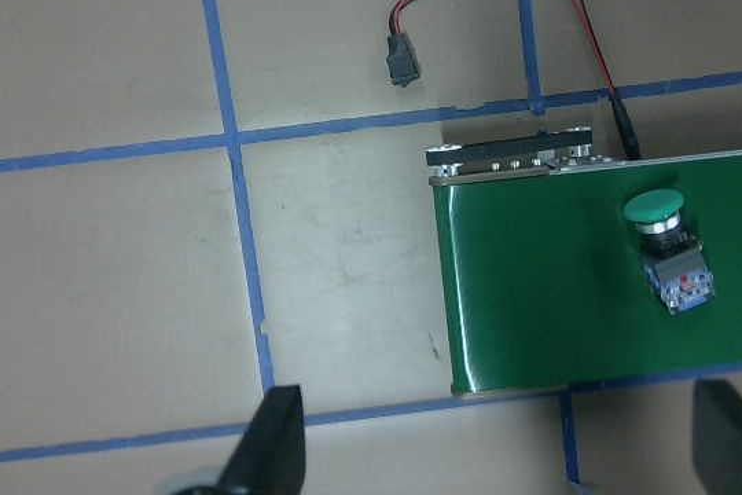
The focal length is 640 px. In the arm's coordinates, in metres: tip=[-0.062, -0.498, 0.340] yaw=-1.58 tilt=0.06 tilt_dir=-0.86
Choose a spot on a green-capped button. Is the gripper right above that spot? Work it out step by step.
Green-capped button: at (651, 206)
Spot straight below the gripper: (447, 222)
Offset right in the image ≈ 0.137 m
Offset up in the image ≈ 0.008 m
Image right, in the arm's axes = (cos(yaw), sin(yaw)) = (cos(-1.58), sin(-1.58)) = (-0.009, -1.000)
Image up, in the arm's axes = (-sin(yaw), cos(yaw)) = (1.000, -0.009)
Move = offset right × image right + offset up × image up = 0.137 × (-0.009, -1.000) + 0.008 × (1.000, -0.009) = (0.007, -0.137) m
Target = tip + move = (-0.062, -0.498) + (0.007, -0.137) = (-0.055, -0.635) m
Distance to move = √(0.007² + (-0.137)²) = 0.137 m
Lined up (within 0.02 m)? 0.137 ≥ 0.02, so no
